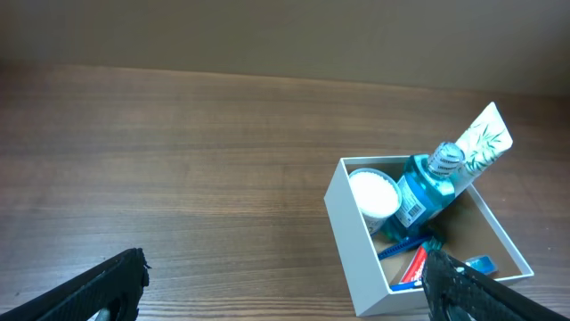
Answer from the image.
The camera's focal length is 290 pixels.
Question: For alignment with the bottle @ (424, 183), would you move the gripper left or right?
Answer: right

Question: How far ahead of the fingertips is the bottle @ (424, 183), measured along the gripper's pointing direction?
Answer: 0.247m

